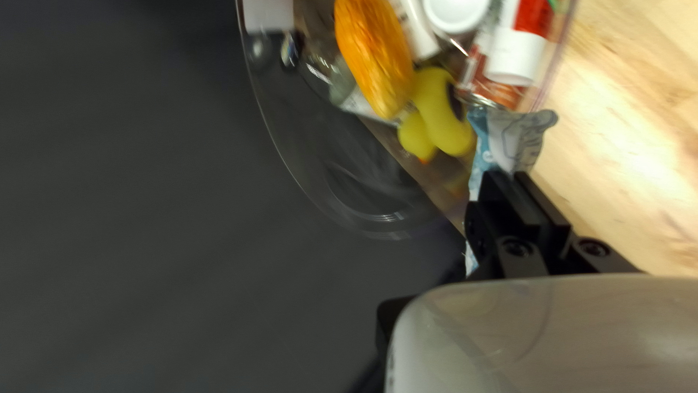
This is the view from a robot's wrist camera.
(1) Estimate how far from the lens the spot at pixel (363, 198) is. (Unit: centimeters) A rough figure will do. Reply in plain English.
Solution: The estimated depth of the spot at pixel (363, 198) from the camera is 42 cm.
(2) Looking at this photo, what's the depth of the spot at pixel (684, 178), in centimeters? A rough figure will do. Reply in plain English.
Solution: Seen from the camera, the spot at pixel (684, 178) lies at a depth of 38 cm.
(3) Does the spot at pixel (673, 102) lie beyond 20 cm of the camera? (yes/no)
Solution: Yes.
